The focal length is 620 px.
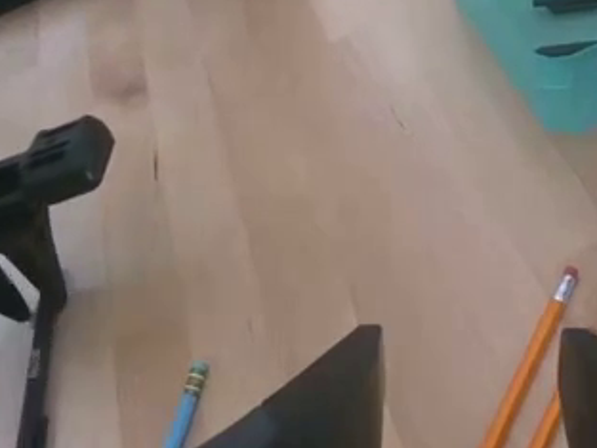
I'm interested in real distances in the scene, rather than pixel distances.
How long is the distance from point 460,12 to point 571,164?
0.16 metres

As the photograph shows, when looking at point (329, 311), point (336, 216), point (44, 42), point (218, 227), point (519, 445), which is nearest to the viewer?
point (519, 445)

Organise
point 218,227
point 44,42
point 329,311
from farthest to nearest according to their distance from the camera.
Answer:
point 44,42 > point 218,227 > point 329,311

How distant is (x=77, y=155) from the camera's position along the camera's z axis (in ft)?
1.12

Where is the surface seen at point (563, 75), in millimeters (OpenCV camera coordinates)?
(133, -76, 297)

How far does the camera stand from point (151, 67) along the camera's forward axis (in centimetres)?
52.5

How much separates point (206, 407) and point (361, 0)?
1.033 ft

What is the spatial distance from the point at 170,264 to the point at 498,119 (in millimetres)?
219

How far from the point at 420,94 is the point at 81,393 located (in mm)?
270

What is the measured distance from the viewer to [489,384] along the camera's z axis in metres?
0.28

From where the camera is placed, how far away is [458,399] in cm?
27.8

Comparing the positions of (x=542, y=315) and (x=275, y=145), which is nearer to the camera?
(x=542, y=315)

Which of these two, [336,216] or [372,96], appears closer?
[336,216]

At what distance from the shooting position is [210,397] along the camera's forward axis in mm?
334

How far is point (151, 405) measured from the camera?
1.136 feet

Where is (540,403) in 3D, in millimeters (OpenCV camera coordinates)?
(109, 81, 261)

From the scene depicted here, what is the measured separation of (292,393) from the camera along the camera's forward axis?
7.8 cm

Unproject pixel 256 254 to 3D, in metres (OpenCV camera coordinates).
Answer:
(-0.023, 0.018, 0.376)

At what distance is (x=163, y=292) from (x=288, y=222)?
0.09m

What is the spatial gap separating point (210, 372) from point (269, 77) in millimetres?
223

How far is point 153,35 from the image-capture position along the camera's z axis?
55.1 centimetres

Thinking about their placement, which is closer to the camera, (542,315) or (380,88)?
(542,315)

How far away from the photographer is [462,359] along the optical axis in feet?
0.94
